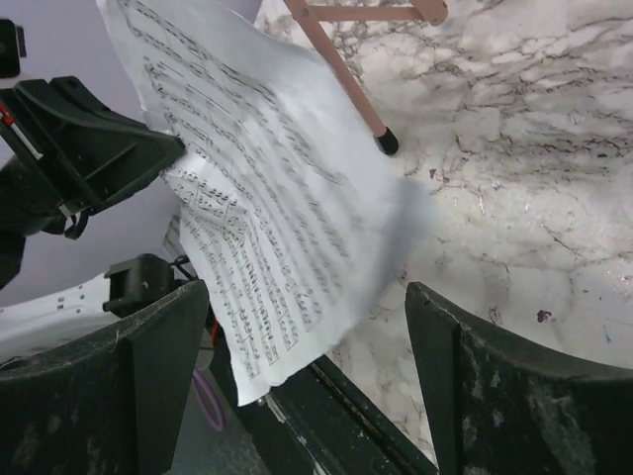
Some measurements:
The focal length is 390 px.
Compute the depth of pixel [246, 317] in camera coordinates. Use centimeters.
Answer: It's about 30.1 centimeters away.
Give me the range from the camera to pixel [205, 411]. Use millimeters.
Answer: It's 549 millimeters away.
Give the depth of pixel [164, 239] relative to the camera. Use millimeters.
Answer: Looks like 818 millimeters.
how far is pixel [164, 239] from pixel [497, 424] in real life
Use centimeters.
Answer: Just about 83.0 centimeters.
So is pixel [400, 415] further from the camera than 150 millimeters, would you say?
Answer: yes
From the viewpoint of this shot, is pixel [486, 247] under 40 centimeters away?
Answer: yes
